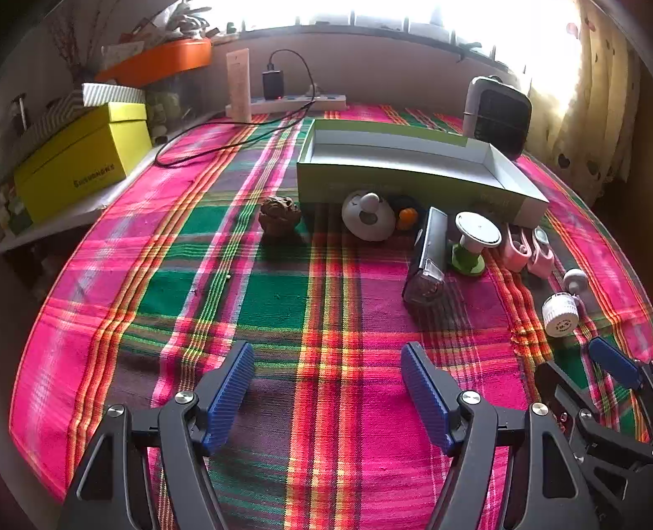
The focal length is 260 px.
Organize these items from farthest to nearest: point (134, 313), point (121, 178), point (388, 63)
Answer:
point (388, 63) > point (121, 178) > point (134, 313)

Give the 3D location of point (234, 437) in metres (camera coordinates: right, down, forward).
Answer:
(-0.041, 0.075, 0.088)

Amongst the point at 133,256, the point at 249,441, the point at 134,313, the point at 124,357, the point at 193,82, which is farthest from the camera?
the point at 193,82

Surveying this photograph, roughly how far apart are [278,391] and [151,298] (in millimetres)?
107

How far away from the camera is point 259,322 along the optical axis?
0.433ft

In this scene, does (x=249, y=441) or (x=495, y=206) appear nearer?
(x=249, y=441)

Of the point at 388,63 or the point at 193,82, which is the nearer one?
the point at 193,82

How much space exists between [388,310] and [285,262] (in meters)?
0.071

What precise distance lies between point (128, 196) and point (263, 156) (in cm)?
18.0

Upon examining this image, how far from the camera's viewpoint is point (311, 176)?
7.33 inches

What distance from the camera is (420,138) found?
28.4cm

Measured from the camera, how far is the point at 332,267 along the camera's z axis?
0.159 meters

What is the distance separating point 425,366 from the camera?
0.290 feet

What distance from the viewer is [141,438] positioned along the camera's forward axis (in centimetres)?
5.0

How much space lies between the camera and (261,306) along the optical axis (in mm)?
139

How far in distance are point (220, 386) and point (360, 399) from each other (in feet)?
0.201

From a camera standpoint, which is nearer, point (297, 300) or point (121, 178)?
point (297, 300)

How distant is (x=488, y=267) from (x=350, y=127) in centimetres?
22.8

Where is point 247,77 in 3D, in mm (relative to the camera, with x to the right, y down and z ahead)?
(-133, -318, 334)

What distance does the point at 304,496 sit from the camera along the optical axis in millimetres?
71

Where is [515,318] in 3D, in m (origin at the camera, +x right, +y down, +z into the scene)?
(0.123, 0.033, 0.131)

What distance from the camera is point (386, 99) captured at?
0.563m

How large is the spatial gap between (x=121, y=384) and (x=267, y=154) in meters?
0.277
